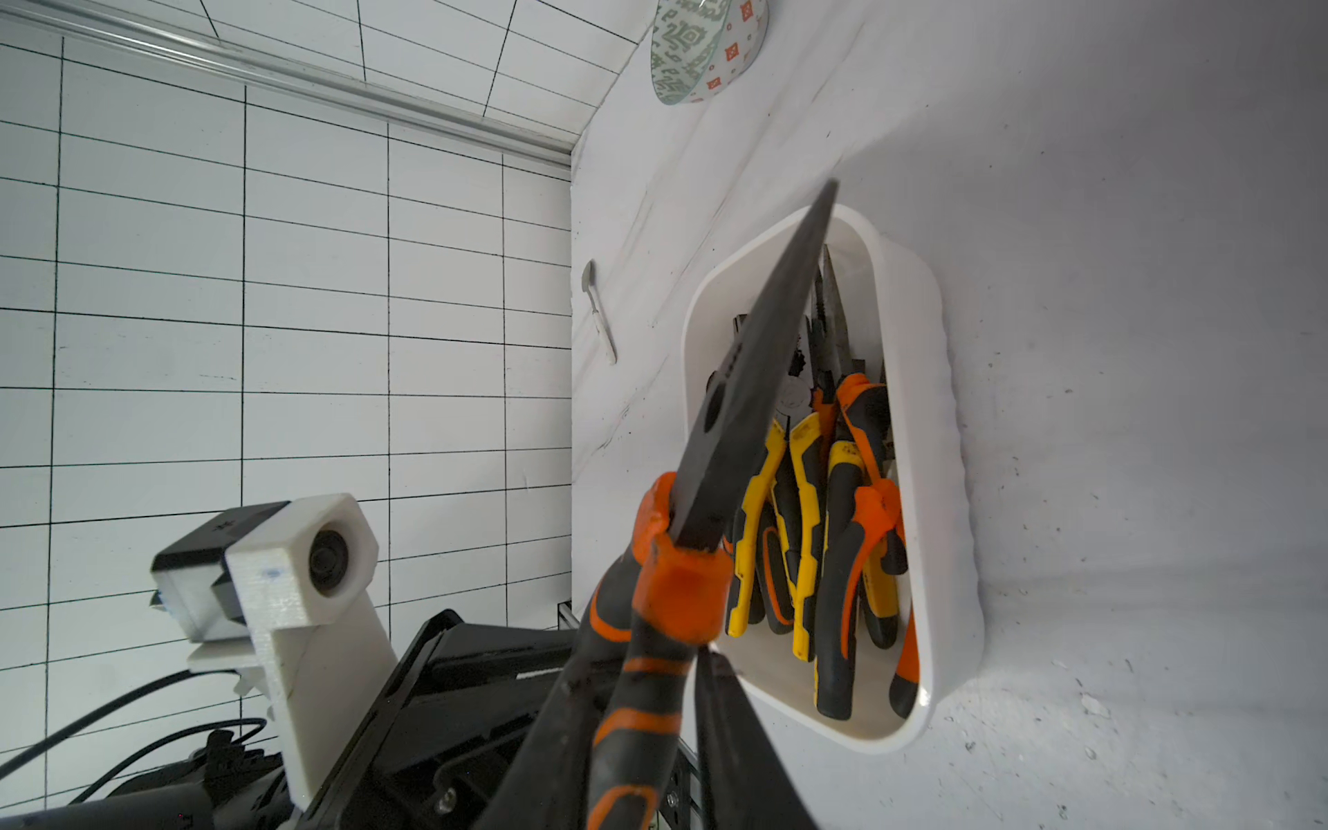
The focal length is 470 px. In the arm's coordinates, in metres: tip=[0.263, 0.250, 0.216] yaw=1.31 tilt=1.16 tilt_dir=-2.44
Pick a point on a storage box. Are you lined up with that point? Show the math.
Storage box: pixel (947, 467)
Going straight down, the gripper lands at: (1086, 575)
Error right in the picture ≈ -0.038 m
Error up in the picture ≈ 0.041 m
Picture right, in the arm's axes = (cos(yaw), sin(yaw)) = (cos(1.31), sin(1.31)) = (0.258, 0.966)
Picture up, in the arm's axes = (-sin(yaw), cos(yaw)) = (-0.966, 0.258)
Move = error right · picture right + error up · picture up = -0.038 · (0.258, 0.966) + 0.041 · (-0.966, 0.258) = (-0.049, -0.026) m
Goal = tip + move = (0.263, 0.250) + (-0.049, -0.026) = (0.214, 0.224) m
Distance to move = √((-0.049)² + (-0.026)²) = 0.055 m
Lined up (within 0.02 m)? 0.055 ≥ 0.02, so no
